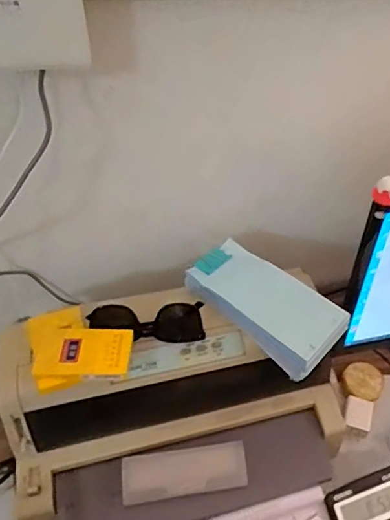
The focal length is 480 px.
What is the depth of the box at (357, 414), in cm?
74.2
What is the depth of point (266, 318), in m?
0.618
